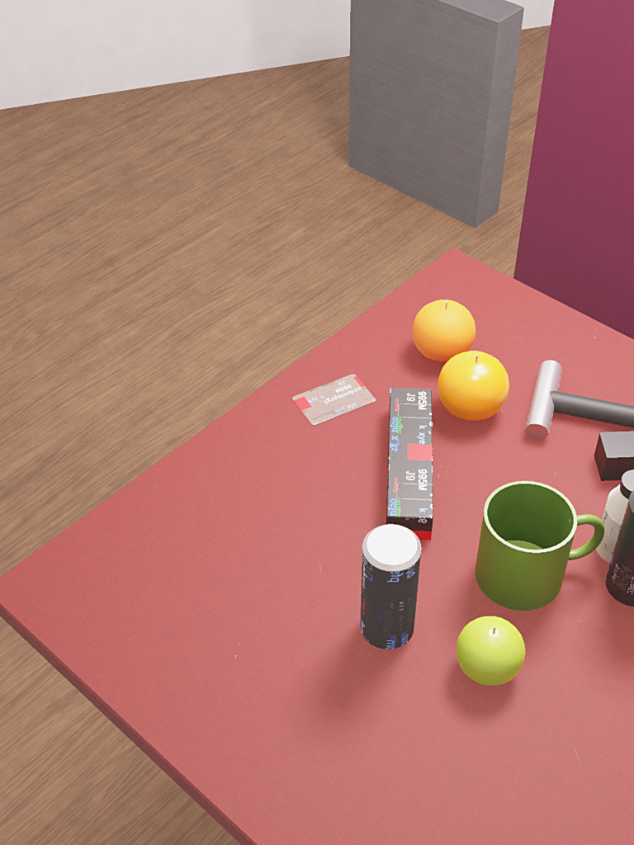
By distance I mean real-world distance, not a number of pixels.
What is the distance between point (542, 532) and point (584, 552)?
1.85 inches

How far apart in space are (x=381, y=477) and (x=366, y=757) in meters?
0.336

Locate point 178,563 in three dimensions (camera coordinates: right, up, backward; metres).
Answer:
(-0.144, -0.146, -1.145)

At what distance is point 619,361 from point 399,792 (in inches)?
24.83

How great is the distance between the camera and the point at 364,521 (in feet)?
3.875

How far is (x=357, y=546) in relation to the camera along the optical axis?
115.7cm

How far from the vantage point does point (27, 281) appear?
9.090ft

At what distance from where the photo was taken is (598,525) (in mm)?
1081

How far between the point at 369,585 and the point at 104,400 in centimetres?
156.8

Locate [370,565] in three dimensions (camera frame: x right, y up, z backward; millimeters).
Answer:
(47, -128, -983)

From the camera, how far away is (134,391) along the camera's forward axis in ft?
8.163

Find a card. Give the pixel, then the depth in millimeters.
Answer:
[333, 399], 1310 millimeters

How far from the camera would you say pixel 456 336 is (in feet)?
4.289

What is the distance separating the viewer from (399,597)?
3.294ft

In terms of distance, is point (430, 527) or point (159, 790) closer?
point (430, 527)

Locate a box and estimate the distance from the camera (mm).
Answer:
[410,461], 1190 mm

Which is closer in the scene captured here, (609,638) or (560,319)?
(609,638)

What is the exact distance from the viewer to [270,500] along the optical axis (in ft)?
3.946

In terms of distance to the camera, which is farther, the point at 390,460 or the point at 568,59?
the point at 568,59
